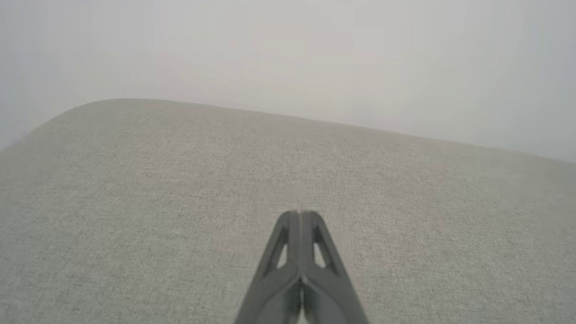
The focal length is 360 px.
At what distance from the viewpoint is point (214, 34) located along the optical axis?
60.8 cm

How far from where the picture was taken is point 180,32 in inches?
23.96

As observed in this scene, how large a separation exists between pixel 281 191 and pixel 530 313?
0.703 feet

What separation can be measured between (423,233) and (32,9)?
0.693m

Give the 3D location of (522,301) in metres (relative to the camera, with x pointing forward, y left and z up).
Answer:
(0.243, -0.169, -0.101)

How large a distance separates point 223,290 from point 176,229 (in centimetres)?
6.8

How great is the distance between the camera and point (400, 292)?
0.795ft

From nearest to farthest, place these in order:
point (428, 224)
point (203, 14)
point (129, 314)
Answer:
point (129, 314) → point (428, 224) → point (203, 14)

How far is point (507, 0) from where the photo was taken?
558mm

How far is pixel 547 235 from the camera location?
303mm

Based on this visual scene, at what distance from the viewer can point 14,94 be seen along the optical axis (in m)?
0.675

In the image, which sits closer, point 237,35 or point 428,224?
point 428,224

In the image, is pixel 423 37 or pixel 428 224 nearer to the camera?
pixel 428 224

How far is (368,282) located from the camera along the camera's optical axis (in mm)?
247

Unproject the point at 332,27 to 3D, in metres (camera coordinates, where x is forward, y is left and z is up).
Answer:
(0.595, -0.074, 0.229)

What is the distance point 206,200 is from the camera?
30.8cm

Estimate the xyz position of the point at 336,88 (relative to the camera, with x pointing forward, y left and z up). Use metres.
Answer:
(0.650, -0.087, 0.136)

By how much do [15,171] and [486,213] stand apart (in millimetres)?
447

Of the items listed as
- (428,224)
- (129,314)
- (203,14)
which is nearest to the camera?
(129,314)

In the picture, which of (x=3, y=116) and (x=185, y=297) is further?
(x=3, y=116)

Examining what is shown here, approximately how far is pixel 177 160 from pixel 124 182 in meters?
0.057

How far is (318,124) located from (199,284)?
0.968 ft

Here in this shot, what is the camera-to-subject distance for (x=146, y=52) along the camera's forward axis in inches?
24.71
